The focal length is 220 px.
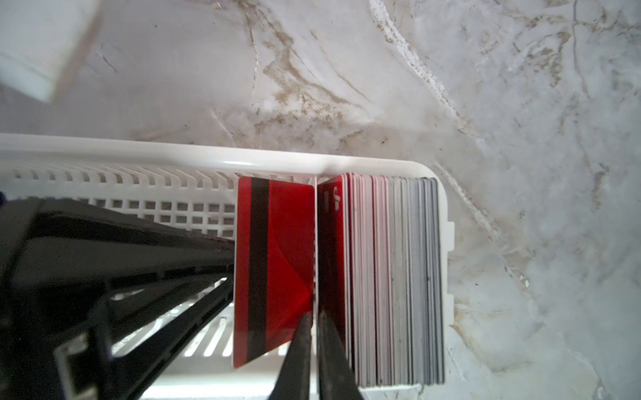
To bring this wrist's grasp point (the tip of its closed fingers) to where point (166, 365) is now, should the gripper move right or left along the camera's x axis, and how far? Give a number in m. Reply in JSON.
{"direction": "left", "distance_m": 0.061}

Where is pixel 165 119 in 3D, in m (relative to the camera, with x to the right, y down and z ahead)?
(-0.097, -0.048, 0.145)

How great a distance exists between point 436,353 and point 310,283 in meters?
0.062

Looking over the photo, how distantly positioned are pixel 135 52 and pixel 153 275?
14.4cm

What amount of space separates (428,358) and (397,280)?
34mm

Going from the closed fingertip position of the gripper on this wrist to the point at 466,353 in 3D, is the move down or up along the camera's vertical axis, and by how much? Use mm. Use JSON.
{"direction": "down", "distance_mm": 51}

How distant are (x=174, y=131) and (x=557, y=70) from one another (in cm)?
28.4

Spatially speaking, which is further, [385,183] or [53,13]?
[53,13]

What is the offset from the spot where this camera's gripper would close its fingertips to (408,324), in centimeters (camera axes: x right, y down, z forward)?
(3.9, 0.0, 0.1)

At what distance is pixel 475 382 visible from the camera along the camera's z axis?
15.7cm

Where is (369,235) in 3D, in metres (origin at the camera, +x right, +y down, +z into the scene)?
(0.023, 0.014, 0.096)

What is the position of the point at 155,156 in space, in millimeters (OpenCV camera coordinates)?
(-76, -19, 106)

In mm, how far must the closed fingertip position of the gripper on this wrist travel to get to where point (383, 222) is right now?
50

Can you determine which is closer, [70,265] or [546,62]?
[70,265]

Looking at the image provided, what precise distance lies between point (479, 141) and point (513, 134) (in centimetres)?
2.8

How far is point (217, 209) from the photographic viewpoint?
146 millimetres

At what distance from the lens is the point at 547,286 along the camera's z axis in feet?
0.541

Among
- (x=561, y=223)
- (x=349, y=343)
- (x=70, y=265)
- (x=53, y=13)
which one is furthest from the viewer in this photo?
(x=561, y=223)

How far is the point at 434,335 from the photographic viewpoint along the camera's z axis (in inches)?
3.84

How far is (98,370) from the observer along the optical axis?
7.4cm

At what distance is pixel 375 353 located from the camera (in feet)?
0.309

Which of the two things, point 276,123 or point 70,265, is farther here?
point 276,123

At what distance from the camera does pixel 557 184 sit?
169mm

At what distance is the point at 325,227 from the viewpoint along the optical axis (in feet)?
0.353

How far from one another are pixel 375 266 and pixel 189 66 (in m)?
0.162

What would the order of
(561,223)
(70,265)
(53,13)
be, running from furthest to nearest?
(561,223)
(53,13)
(70,265)

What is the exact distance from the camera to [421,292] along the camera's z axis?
0.098 m
